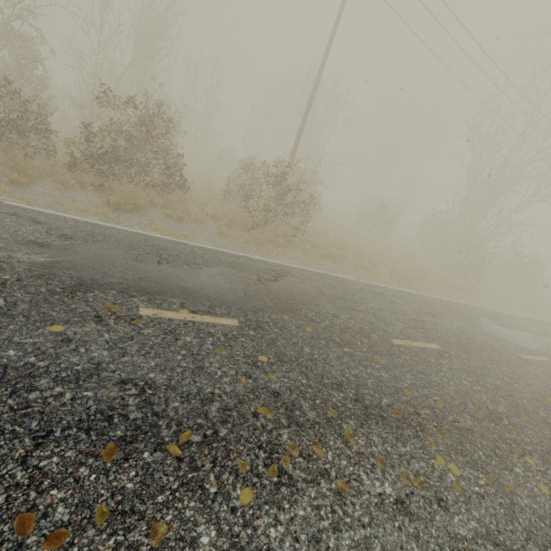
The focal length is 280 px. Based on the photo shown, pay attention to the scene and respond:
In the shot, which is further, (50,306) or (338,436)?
(50,306)

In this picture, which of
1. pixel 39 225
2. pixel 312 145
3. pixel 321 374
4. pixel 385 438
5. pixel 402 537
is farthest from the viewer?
pixel 312 145

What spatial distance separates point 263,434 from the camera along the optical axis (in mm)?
2967

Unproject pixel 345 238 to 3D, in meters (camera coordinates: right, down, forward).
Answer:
(4.05, -2.11, 15.91)

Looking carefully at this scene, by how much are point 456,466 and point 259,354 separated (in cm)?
290

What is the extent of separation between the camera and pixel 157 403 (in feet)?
9.37

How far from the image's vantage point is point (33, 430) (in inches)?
89.7

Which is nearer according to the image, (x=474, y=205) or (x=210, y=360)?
(x=210, y=360)

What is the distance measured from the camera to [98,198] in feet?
28.3

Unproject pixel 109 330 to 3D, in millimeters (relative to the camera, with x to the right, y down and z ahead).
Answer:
(-2110, 696, 3508)

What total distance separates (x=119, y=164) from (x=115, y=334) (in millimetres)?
8778

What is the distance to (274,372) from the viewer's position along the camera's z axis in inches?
151

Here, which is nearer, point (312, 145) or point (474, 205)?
point (474, 205)

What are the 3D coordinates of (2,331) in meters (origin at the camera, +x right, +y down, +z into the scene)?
(-2.95, 0.61, 2.97)

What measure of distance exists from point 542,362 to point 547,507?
630 cm

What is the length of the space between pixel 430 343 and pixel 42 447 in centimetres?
697

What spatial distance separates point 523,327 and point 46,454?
48.9 feet

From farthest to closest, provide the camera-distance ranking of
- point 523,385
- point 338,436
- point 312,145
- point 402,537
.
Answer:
point 312,145
point 523,385
point 338,436
point 402,537

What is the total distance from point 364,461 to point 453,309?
9.00m

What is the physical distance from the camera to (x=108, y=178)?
31.8 feet

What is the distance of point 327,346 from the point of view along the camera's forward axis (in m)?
4.89

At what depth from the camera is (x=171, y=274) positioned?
211 inches

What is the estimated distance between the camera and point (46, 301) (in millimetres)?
3564
